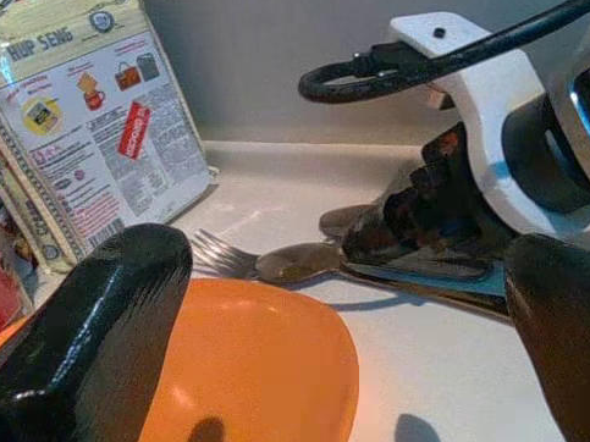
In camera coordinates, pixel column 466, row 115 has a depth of 7.3 in.
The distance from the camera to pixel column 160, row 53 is 15.0 in.
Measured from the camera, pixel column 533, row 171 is 6.7 in away.
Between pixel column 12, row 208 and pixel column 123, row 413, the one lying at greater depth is pixel column 12, row 208.
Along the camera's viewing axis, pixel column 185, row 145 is 16.0 in out.
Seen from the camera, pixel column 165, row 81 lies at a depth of 15.2 in.
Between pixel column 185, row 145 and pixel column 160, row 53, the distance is 2.9 in.
